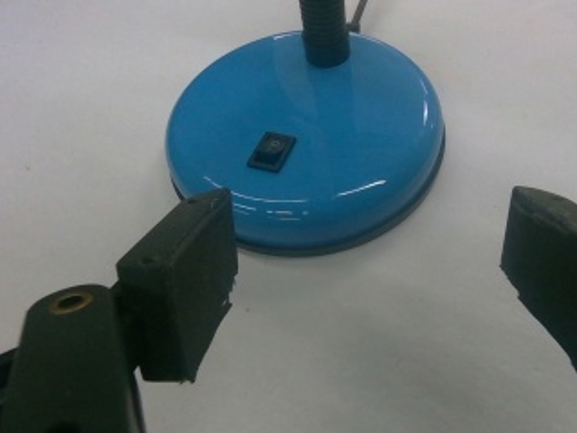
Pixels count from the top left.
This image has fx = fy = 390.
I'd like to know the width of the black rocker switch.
15mm
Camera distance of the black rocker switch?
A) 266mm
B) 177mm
B) 177mm
